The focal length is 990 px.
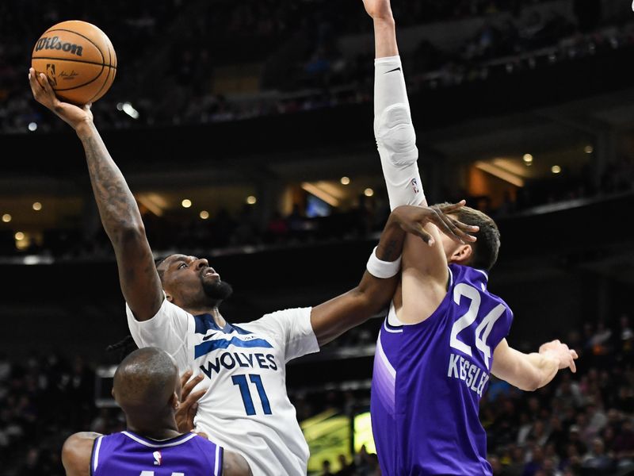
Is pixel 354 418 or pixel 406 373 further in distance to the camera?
pixel 354 418

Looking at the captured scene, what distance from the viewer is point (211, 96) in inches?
1102

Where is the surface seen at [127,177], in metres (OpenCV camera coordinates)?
(-5.13, -1.64, 26.81)

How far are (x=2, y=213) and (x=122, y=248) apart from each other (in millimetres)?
26445

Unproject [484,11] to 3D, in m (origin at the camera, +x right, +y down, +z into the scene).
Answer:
(4.20, -5.67, 24.89)

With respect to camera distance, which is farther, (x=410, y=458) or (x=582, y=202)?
(x=582, y=202)

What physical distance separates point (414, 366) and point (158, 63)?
83.9 feet

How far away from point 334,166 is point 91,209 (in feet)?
23.3

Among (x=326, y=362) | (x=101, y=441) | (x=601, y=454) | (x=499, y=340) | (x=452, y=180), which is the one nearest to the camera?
(x=101, y=441)

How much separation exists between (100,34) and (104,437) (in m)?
2.33

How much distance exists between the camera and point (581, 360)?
15102mm

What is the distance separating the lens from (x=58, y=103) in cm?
449

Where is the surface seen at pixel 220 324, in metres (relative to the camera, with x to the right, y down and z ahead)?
(-0.47, 0.42, 4.83)

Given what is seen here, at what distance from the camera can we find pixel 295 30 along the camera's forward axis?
92.4 ft

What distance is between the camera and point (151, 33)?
96.1ft

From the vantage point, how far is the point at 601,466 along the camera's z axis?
10.5 metres

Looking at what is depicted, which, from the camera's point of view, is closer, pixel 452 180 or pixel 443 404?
pixel 443 404

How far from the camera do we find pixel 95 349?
89.1 feet

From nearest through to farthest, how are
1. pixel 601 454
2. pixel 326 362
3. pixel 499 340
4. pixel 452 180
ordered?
pixel 499 340 < pixel 601 454 < pixel 326 362 < pixel 452 180

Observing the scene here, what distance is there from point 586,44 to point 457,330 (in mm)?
18175

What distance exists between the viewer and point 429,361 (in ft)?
13.0

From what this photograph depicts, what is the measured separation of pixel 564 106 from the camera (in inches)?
877

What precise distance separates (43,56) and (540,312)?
2008 centimetres
